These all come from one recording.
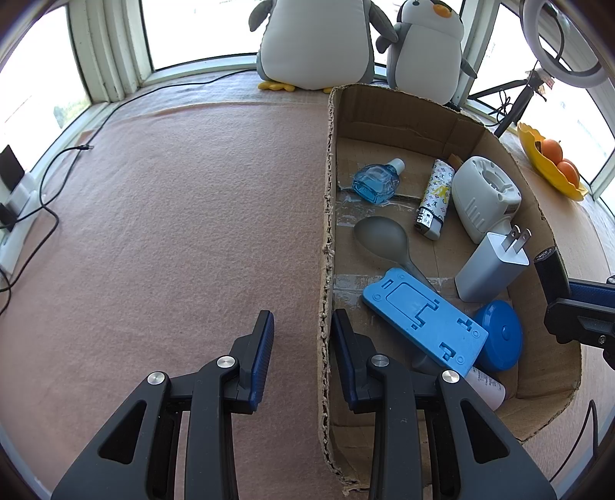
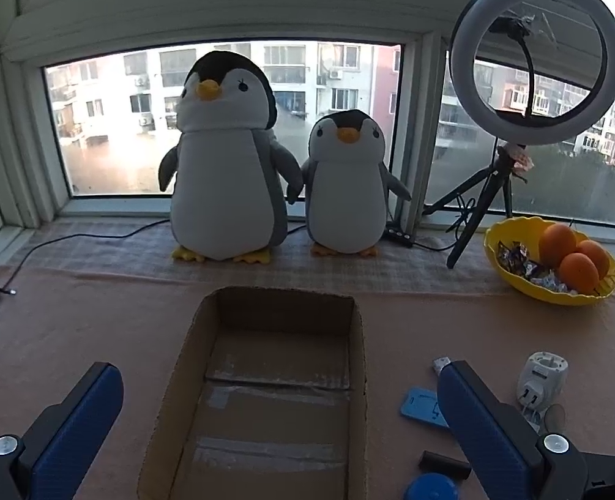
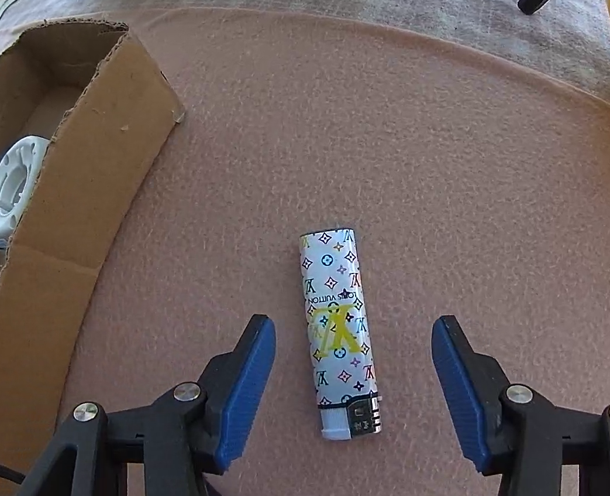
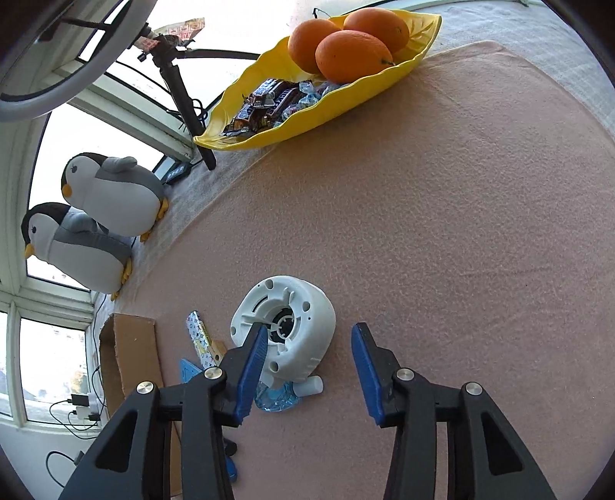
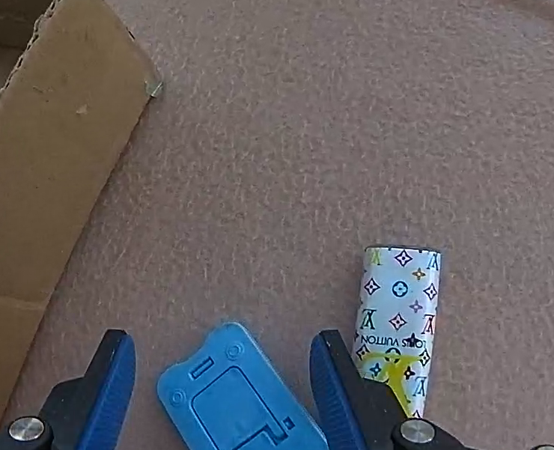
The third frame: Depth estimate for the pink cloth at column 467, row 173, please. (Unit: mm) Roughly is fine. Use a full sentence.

The pink cloth at column 467, row 173 lies at roughly 148 mm from the camera.

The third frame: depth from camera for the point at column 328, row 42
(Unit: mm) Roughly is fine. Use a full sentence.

The depth of the point at column 328, row 42 is 183 mm.

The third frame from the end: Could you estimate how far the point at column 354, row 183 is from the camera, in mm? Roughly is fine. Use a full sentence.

The distance between the lens and the point at column 354, row 183 is 157 mm.

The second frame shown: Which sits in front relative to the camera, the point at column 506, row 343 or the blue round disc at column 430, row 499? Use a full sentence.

Between the point at column 506, row 343 and the blue round disc at column 430, row 499, the one closer to the camera is the blue round disc at column 430, row 499.

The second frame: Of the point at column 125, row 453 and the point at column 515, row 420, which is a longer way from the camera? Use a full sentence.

Checking the point at column 125, row 453 against the point at column 515, row 420, the farther from the camera turns out to be the point at column 125, row 453.

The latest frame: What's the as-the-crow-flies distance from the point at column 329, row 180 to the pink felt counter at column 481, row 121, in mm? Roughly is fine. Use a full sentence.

The 3D distance between the point at column 329, row 180 and the pink felt counter at column 481, row 121 comes to 57 mm.

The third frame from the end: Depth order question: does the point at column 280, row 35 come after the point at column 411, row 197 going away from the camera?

yes

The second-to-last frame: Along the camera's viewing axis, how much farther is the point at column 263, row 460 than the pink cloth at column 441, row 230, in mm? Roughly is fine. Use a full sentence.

The depth gap between the pink cloth at column 441, row 230 and the farther point at column 263, row 460 is 23 mm.

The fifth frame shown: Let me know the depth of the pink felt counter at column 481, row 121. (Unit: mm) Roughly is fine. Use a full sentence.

The pink felt counter at column 481, row 121 is at a depth of 145 mm.

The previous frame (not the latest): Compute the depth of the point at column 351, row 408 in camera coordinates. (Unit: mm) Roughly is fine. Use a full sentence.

The scene depth at the point at column 351, row 408 is 137 mm.

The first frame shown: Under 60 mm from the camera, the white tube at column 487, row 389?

no

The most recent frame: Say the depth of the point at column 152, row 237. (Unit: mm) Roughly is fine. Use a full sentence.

The camera is separated from the point at column 152, row 237 by 156 mm.

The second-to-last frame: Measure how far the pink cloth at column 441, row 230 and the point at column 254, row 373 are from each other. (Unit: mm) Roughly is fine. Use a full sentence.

In the real scene, the pink cloth at column 441, row 230 and the point at column 254, row 373 are separated by 134 mm, point to point.

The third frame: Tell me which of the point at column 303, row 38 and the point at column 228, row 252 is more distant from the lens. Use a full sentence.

Of the point at column 303, row 38 and the point at column 228, row 252, the camera is farther from the point at column 303, row 38.

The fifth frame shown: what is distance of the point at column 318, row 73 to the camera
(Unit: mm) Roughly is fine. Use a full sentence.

Measured from the camera, the point at column 318, row 73 is 162 mm away.

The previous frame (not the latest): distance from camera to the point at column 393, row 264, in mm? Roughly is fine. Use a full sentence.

In camera coordinates, the point at column 393, row 264 has a depth of 146 mm.

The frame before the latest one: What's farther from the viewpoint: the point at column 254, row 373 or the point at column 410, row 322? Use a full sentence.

Depth comparison of the point at column 254, row 373 and the point at column 410, row 322: the farther is the point at column 410, row 322.

